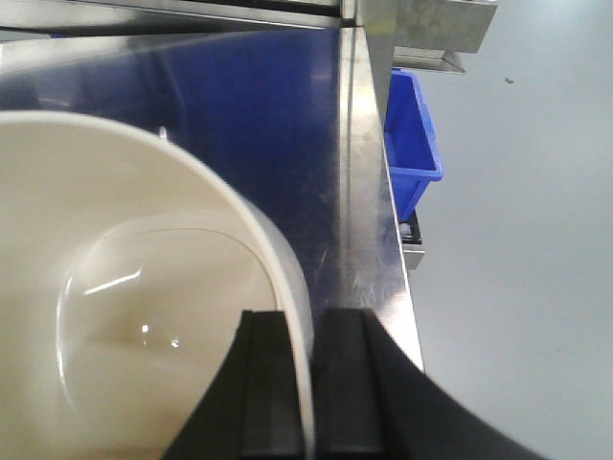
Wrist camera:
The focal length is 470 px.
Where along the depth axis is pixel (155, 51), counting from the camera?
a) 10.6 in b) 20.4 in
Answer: b) 20.4 in
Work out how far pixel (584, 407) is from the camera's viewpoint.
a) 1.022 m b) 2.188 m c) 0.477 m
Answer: a) 1.022 m
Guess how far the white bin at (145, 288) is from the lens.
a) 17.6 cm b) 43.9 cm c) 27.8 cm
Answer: a) 17.6 cm
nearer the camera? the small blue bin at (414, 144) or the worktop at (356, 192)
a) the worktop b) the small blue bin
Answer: a) the worktop
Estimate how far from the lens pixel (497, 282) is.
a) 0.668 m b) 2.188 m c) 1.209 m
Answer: c) 1.209 m
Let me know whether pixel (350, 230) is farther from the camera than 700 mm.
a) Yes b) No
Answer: b) No
